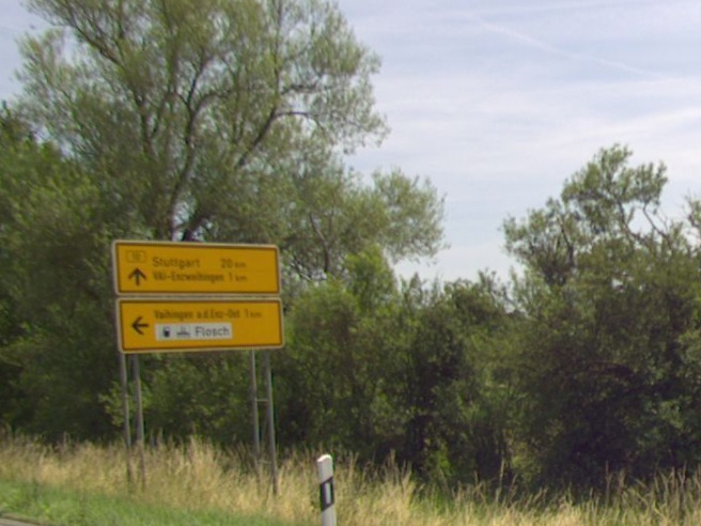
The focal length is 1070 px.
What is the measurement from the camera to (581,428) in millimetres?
18676

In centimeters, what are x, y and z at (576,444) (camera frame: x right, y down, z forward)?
(408, 318, 1900)

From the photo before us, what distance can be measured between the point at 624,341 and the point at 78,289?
1872 cm

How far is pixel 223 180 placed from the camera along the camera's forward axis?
33430mm

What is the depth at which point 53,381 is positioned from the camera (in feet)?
116

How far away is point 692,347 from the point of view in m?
17.9

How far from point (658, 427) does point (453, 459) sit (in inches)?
259

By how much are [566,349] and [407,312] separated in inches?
198

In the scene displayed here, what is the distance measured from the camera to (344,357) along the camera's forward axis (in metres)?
23.3

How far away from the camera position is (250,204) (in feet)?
107

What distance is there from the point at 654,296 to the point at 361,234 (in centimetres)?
1888

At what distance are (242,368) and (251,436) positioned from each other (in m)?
2.22

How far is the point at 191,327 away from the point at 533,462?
663cm

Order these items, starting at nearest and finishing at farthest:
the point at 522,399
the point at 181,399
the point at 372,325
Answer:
the point at 522,399 < the point at 372,325 < the point at 181,399

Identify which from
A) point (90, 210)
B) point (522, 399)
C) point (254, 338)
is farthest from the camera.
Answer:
point (90, 210)

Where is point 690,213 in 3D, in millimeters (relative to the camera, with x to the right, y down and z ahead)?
(5241, -813, 16094)

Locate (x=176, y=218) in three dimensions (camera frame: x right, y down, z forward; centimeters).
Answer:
(-503, -123, 3457)

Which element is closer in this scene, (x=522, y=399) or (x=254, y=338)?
(x=254, y=338)

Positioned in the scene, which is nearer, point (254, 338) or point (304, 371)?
point (254, 338)

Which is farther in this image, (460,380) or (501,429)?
(460,380)

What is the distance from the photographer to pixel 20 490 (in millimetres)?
19033

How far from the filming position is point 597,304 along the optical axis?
57.6 feet

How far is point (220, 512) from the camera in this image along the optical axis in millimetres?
13793
